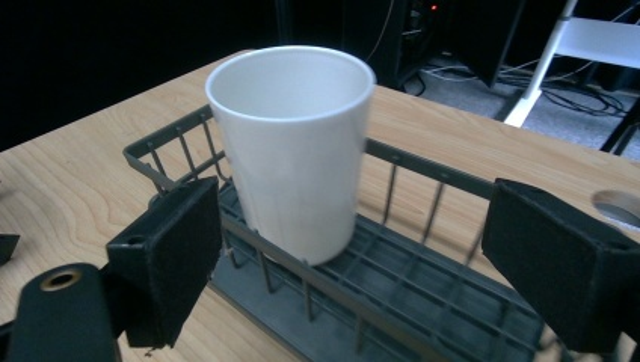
How far does the camera sit from the spot at pixel (196, 56) in inches? Roughly 42.6 inches.
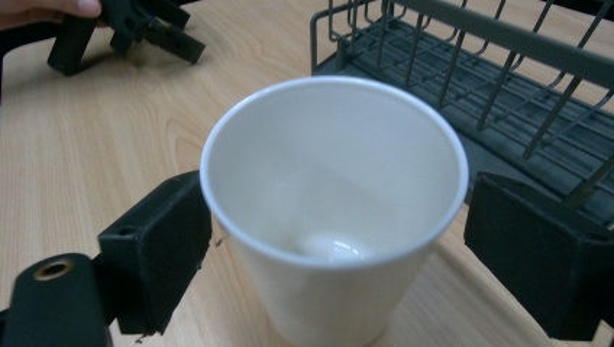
How far does the camera sit from the spot at pixel (106, 162) in inches? Roughly 9.3 inches.
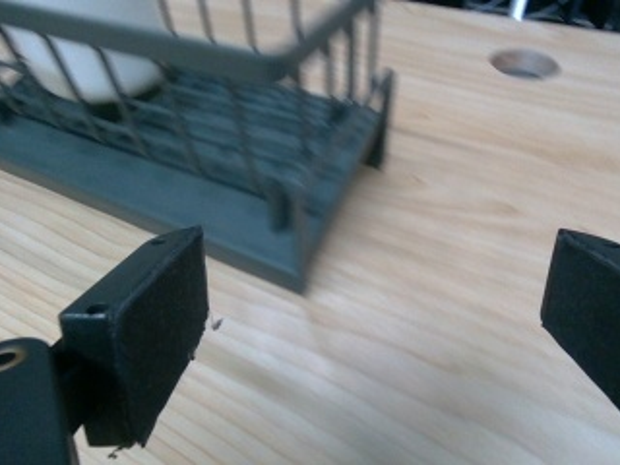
How far does the camera sit from the basket near (214, 175) in inches? Roughly 7.9 inches.
